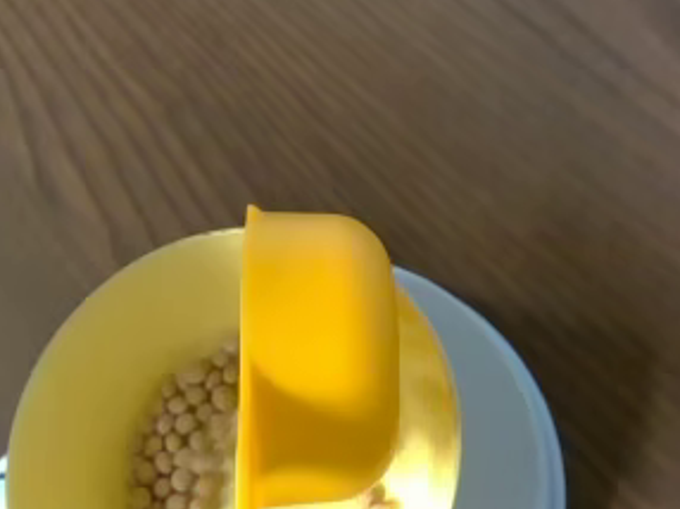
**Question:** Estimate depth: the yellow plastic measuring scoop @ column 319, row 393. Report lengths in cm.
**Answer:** 14.0 centimetres

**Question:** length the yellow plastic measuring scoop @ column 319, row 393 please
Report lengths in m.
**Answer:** 0.057 metres

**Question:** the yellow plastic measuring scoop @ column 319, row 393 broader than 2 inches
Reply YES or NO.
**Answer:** NO

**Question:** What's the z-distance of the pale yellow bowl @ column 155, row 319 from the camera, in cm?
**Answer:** 23.5 centimetres

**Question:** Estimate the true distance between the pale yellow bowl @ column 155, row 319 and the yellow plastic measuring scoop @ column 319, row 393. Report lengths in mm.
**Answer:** 103 millimetres

